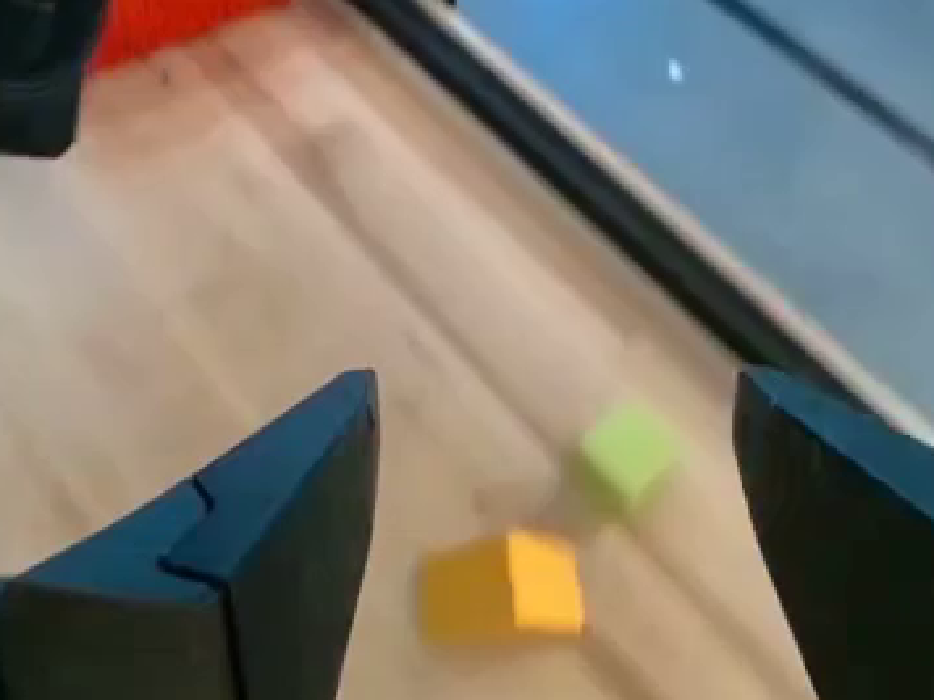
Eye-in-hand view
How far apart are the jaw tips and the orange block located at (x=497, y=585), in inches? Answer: 8.0
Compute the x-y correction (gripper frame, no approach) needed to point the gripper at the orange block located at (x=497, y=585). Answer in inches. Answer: 0.3 left, then 5.9 down
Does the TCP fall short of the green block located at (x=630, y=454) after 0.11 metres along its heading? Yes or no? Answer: Yes.
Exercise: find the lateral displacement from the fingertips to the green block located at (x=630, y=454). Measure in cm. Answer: 4.3 right
